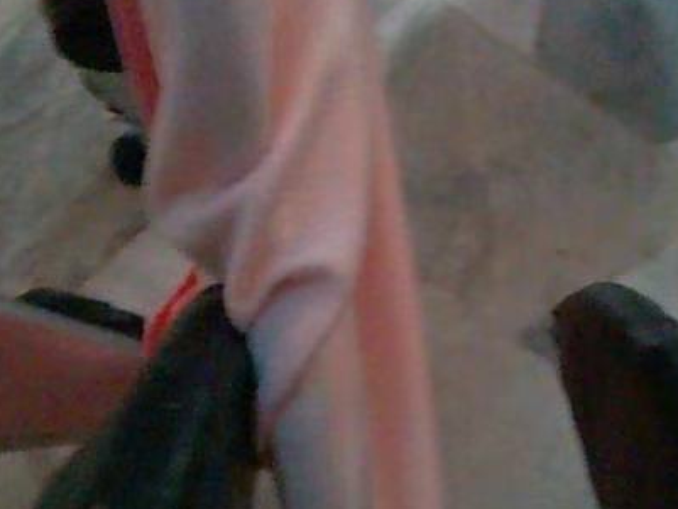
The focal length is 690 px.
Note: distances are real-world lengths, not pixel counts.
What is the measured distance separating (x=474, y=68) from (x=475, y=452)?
45.4 cm

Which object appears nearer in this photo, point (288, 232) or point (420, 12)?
point (288, 232)

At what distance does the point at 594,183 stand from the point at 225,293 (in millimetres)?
798

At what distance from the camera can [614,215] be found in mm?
796

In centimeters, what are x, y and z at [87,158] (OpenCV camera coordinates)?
(-28.9, -11.0, 79.3)

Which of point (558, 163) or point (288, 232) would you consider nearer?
point (288, 232)

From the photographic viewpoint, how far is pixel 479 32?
0.841 meters

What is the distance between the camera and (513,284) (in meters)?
0.775

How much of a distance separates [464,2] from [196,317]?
33.70 inches

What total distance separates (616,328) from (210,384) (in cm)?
4.9

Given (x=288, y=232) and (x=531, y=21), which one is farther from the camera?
(x=531, y=21)

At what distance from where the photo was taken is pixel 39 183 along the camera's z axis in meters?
0.786

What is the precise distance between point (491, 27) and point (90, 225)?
0.534m

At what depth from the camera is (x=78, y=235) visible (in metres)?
0.772

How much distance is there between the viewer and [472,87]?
0.826 m

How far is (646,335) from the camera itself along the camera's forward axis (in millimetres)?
76

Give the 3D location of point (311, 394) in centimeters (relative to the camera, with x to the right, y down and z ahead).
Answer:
(-0.3, 1.6, 7.6)

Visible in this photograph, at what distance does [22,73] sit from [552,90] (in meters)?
0.633

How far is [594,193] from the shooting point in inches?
31.54

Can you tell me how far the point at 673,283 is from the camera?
0.780 meters

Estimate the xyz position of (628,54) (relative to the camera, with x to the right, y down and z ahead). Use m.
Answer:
(0.362, -0.250, 0.842)
